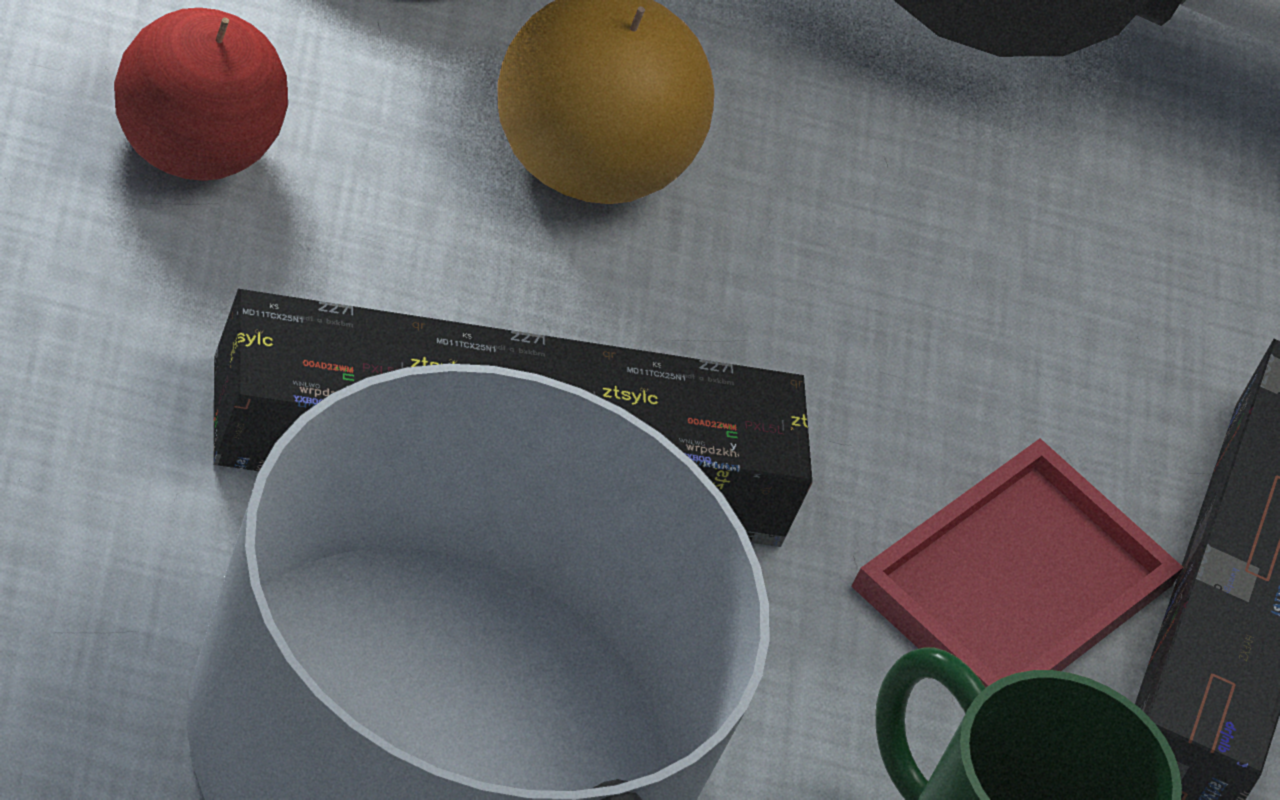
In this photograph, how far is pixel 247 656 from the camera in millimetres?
1717

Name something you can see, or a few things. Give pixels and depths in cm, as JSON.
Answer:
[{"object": "pot", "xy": [477, 604], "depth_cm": 184.6}, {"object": "mug", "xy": [1026, 738], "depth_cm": 180.2}]

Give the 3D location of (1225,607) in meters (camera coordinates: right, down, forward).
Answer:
(0.199, 0.071, 1.891)

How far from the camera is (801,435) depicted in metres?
1.888

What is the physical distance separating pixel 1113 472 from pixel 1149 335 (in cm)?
7.1

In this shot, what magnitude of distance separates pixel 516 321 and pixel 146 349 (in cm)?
13.6

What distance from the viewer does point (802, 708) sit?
1.863m

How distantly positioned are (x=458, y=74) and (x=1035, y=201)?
22.0 centimetres

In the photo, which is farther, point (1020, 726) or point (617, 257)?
point (617, 257)

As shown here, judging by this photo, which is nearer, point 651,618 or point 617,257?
point 651,618

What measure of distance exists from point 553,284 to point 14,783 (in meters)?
0.307

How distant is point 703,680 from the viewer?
180.3 centimetres

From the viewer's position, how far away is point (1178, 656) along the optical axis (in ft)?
6.139

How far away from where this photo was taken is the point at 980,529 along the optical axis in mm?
1932

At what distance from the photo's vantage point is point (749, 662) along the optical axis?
1756 millimetres

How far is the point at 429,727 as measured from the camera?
5.931 ft

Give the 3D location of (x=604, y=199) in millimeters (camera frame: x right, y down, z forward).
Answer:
(-13, -71, 1959)
